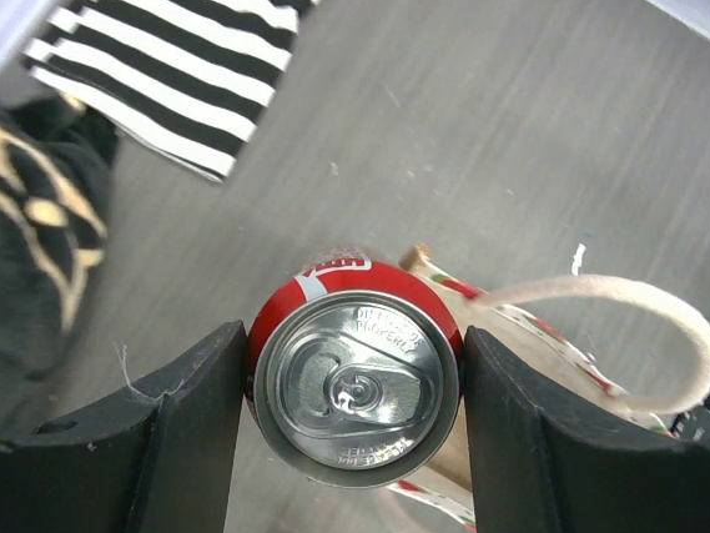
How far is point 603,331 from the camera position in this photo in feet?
1.487

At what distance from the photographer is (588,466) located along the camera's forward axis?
2.44 inches

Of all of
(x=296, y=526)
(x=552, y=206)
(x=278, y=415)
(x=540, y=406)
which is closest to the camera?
(x=540, y=406)

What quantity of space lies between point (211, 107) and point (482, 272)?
0.289 m

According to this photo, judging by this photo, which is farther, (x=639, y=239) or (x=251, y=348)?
(x=639, y=239)

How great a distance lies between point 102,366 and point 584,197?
468 mm

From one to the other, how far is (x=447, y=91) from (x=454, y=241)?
0.147m

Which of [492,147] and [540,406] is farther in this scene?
[492,147]

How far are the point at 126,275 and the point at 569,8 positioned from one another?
1.651ft

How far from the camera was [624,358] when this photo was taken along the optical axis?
1.481ft

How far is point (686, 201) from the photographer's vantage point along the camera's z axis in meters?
0.477

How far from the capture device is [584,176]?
47.3cm

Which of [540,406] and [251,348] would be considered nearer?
[540,406]

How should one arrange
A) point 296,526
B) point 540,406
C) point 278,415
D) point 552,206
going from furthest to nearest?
point 552,206, point 296,526, point 278,415, point 540,406

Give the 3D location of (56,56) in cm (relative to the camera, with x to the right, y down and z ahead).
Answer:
(-26.9, -18.9, 44.2)

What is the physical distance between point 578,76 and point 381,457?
48.2 centimetres

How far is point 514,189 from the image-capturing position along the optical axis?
0.466 meters

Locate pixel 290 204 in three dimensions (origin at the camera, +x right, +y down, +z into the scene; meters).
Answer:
(-0.059, -0.057, 0.448)

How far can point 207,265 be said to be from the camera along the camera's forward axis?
0.435 meters

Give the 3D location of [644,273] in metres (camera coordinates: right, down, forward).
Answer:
(0.278, 0.007, 0.464)

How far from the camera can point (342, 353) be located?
0.126 metres

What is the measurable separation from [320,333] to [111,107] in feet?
1.328

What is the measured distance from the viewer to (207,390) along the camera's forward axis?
0.105 m
